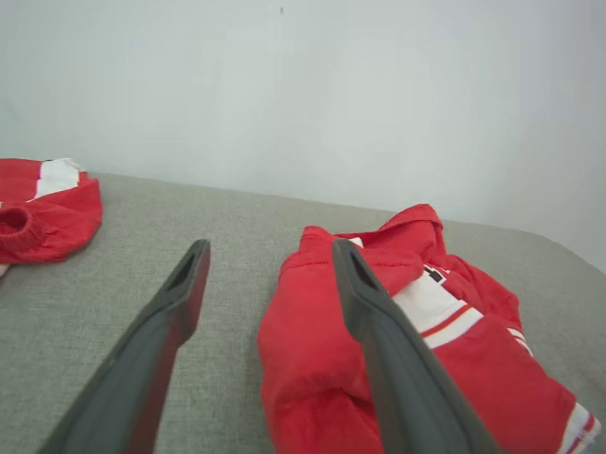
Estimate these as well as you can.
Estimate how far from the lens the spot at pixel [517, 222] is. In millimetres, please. 801 mm
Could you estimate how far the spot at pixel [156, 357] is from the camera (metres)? 0.065 m
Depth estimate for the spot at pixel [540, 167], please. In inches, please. 28.7 in
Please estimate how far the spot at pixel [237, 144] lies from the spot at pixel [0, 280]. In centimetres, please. 40.3 cm
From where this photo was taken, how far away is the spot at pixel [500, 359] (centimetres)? 18.1 cm
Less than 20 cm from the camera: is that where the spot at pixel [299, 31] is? no
